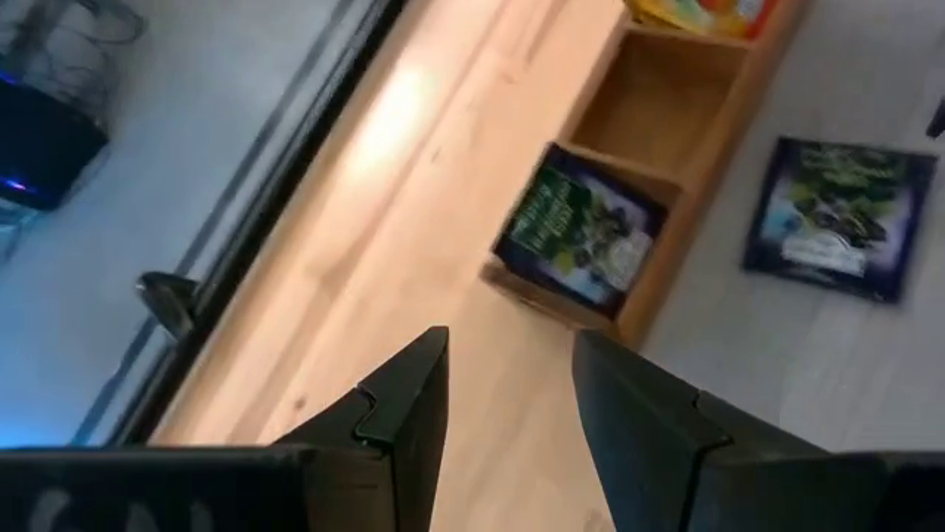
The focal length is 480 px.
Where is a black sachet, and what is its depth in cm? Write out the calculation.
Position in the image: (579, 238)
Edge pixels: (550, 288), (613, 175)
Size in the image = √((613 - 550)² + (288 - 175)²) = 129 px
True size ≈ 6.9 cm
Distance from the camera = focal length × true size / size in the image = 480 × 6.9 / 129 = 25.7 cm
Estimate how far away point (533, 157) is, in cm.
32.1
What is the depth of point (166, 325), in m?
0.362
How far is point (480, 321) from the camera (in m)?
0.298
